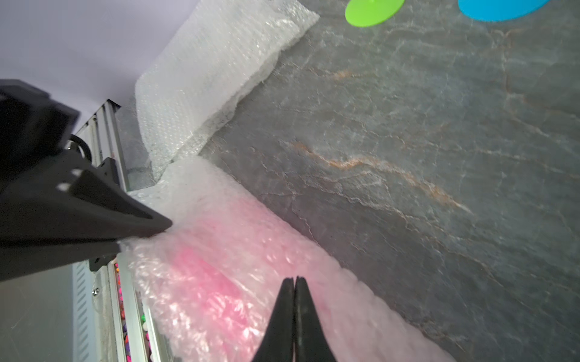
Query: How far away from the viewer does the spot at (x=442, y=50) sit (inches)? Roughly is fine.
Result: 8 in
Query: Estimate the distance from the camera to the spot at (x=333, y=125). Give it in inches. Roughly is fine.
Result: 9 in
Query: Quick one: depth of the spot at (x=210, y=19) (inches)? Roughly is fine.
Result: 17 in
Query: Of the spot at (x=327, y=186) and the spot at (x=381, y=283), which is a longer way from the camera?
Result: the spot at (x=327, y=186)
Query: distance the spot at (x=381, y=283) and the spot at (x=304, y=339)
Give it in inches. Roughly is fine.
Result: 5 in
